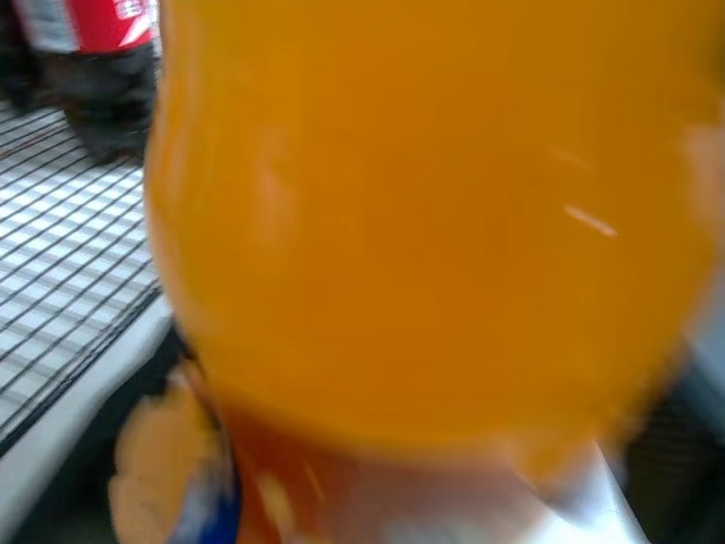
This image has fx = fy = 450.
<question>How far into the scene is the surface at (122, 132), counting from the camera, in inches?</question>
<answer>10.1in</answer>
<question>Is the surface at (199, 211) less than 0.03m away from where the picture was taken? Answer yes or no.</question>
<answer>no</answer>
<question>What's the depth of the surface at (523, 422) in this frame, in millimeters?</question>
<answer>61mm</answer>
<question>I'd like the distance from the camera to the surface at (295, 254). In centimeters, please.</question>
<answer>5.7cm</answer>
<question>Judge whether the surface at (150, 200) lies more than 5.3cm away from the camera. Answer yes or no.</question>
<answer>yes</answer>
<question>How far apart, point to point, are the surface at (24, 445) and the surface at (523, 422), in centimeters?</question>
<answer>16.7cm</answer>
